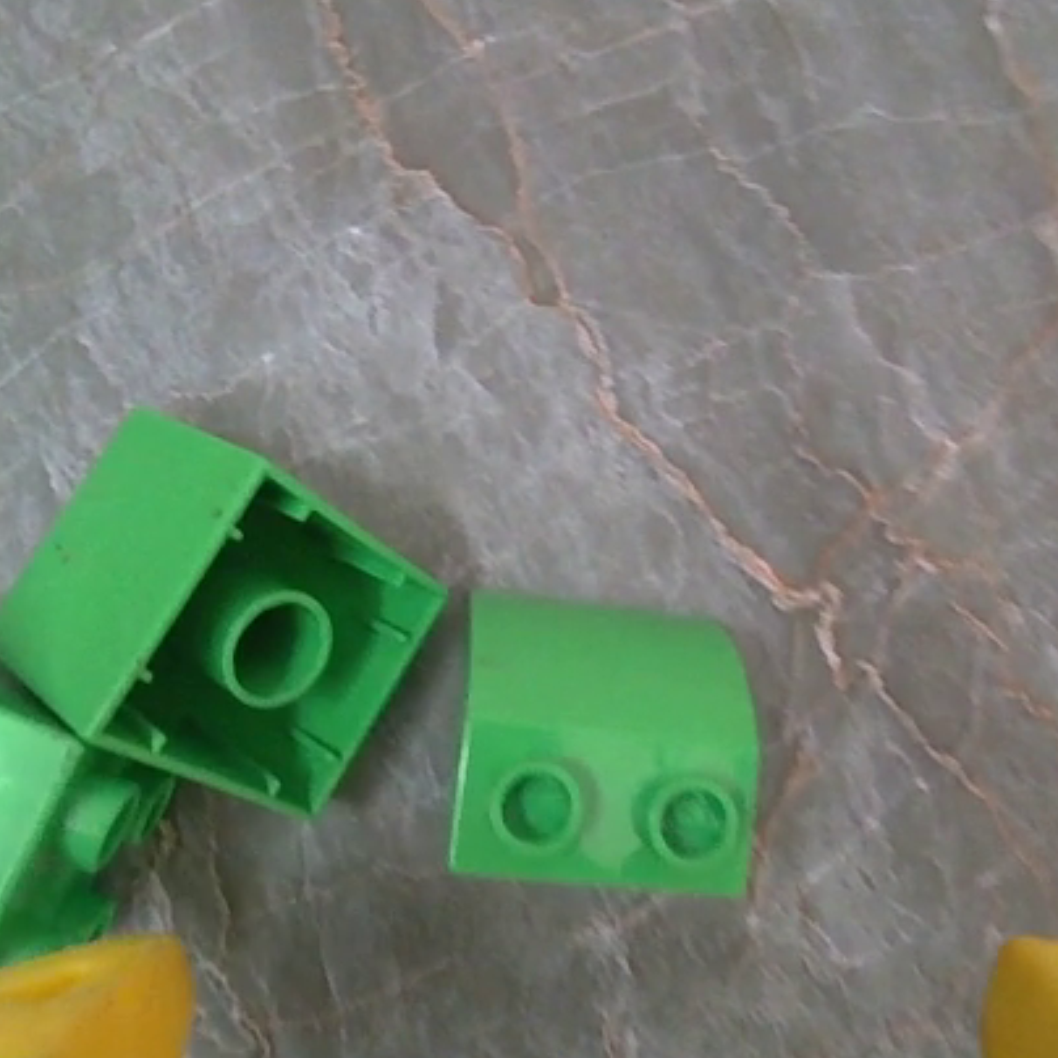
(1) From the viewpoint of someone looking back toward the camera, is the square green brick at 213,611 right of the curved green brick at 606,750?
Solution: yes
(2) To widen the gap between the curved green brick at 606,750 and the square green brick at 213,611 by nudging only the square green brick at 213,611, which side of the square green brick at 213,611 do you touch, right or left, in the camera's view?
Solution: right
